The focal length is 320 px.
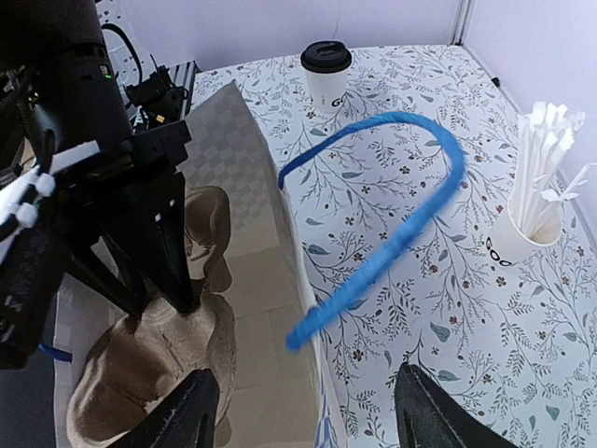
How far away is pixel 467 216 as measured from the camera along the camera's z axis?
45.3 centimetres

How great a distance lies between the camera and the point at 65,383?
4.89 inches

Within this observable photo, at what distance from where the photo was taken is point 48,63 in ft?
0.328

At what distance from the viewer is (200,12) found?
61.1cm

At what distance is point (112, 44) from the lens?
386 mm

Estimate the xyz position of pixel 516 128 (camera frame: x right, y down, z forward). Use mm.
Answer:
(450, -194, 537)

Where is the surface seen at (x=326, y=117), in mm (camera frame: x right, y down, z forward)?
(49, -197, 577)

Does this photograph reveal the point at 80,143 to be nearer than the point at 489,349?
Yes

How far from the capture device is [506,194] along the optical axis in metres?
0.466

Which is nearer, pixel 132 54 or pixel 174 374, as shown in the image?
pixel 174 374

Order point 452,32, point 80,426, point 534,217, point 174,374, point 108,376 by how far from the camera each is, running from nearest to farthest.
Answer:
point 80,426 < point 108,376 < point 174,374 < point 534,217 < point 452,32

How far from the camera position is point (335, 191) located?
49.3 centimetres

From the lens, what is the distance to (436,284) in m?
0.408

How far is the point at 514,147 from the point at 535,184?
328 millimetres

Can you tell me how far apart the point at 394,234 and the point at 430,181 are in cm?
12.1

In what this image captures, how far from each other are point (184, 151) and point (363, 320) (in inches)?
12.58

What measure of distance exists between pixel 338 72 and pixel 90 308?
48.4 cm

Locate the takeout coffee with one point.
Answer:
[326, 78]
